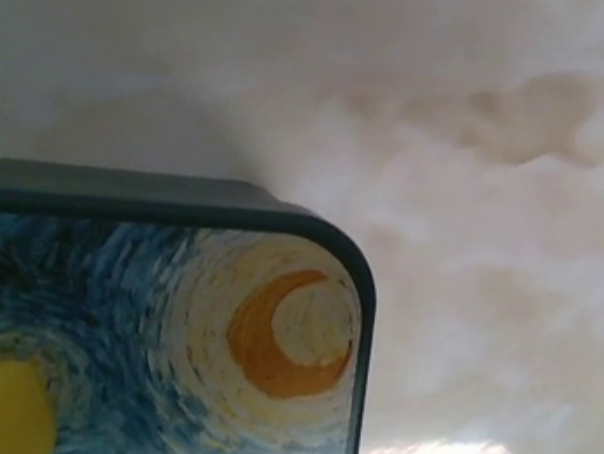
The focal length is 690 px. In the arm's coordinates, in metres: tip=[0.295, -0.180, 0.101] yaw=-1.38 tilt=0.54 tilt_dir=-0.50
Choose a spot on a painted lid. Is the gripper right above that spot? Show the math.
Painted lid: at (149, 372)
Where the gripper would land: (351, 362)
Gap right in the picture ≈ -0.031 m
Gap up in the picture ≈ 0.004 m
Picture right, in the arm's axes = (cos(yaw), sin(yaw)) = (cos(-1.38), sin(-1.38)) = (0.190, -0.982)
Picture up, in the arm's axes = (-sin(yaw), cos(yaw)) = (0.982, 0.190)
Move = gap right * picture right + gap up * picture up = -0.031 * (0.190, -0.982) + 0.004 * (0.982, 0.190) = (-0.002, 0.031) m
New position = tip + move = (0.295, -0.180) + (-0.002, 0.031) = (0.293, -0.149) m
Distance to move = sqrt((-0.002)^2 + 0.031^2) = 0.031 m
Lined up (within 0.02 m)? 0.031 >= 0.02, so no
